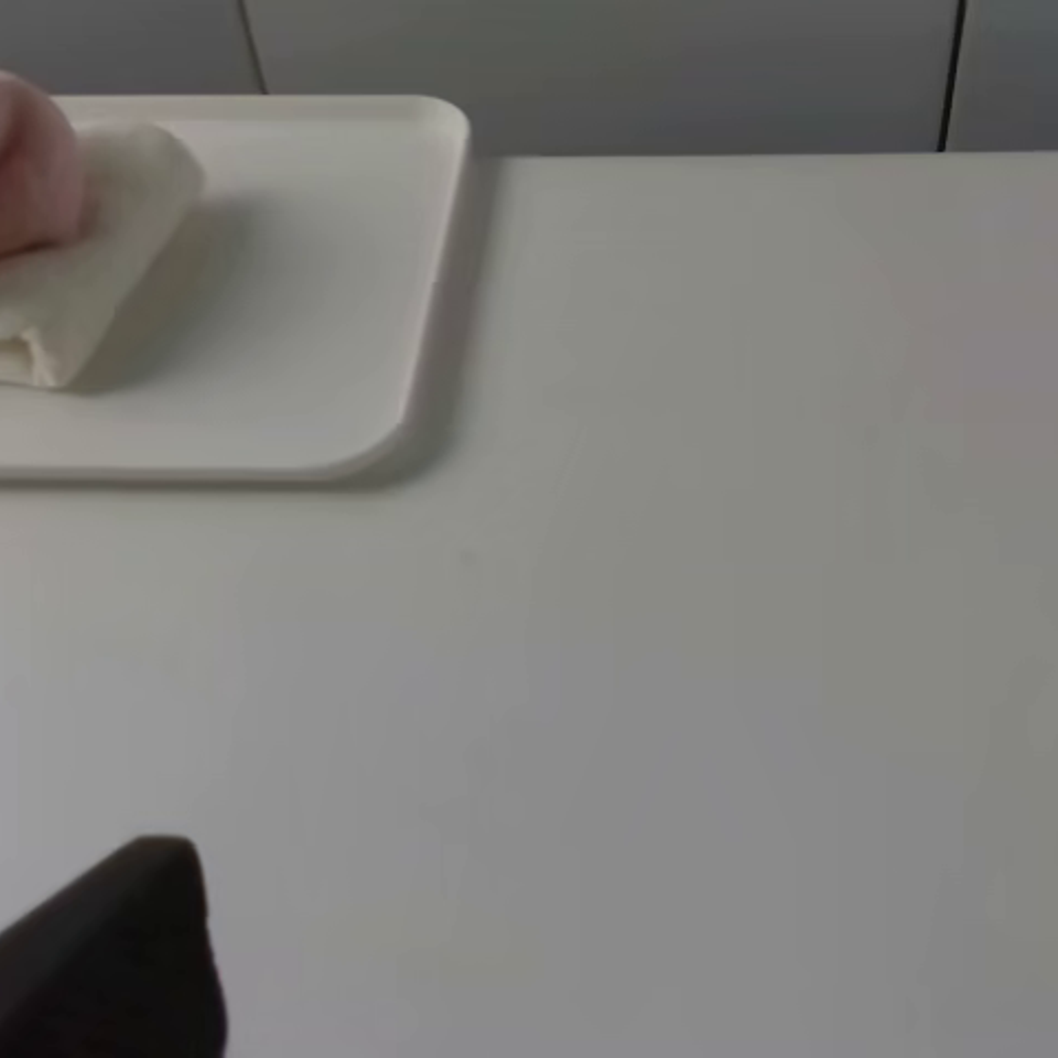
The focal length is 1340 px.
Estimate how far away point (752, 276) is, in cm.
57.0
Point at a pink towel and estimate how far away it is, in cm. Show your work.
Pixel: (27, 144)
Endpoints: (30, 87), (30, 247)
Size in pixels = 247 − 87 = 160 px
True size ≈ 6.2 cm
Depth = focal length × true size ÷ size in pixels = 1340 × 6.2 ÷ 160 = 51.9 cm
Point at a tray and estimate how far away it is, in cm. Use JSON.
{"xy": [272, 342], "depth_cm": 54.5}
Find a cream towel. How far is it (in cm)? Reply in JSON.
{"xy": [47, 303], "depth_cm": 53.0}
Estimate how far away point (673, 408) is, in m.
0.518
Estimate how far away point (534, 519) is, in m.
0.481
